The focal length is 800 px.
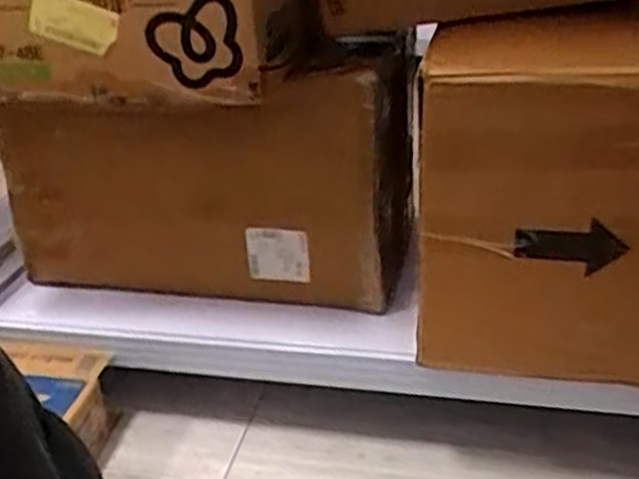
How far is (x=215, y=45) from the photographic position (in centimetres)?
82.3

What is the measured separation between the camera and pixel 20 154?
3.458ft

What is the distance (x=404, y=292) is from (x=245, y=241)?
0.772ft

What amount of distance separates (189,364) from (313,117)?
349 millimetres

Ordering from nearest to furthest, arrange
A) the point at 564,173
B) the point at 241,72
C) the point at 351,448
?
the point at 564,173
the point at 241,72
the point at 351,448

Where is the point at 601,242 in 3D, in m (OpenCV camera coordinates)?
(0.279, 0.003, 0.801)

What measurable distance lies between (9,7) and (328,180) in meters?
0.407

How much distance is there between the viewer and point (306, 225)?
101.6 centimetres

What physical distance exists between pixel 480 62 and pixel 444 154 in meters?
0.098

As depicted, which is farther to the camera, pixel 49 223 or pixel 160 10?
pixel 49 223

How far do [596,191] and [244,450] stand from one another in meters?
0.527

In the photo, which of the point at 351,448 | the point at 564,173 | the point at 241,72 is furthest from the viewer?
the point at 351,448

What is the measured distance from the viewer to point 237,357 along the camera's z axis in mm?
997

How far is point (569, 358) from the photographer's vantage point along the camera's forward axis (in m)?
0.932

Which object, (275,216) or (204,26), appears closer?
(204,26)

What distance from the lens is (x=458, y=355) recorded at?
1062 millimetres

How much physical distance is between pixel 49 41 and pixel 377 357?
1.692 ft

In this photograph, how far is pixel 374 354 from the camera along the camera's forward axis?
95.7 centimetres

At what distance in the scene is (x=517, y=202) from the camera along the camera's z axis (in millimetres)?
826

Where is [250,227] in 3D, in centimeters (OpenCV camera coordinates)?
(-8.8, -1.5, 102.4)

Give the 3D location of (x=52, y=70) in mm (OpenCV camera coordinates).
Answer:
(-293, -186, 866)

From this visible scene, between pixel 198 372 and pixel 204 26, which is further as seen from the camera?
pixel 198 372

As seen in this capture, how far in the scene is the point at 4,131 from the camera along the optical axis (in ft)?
3.430
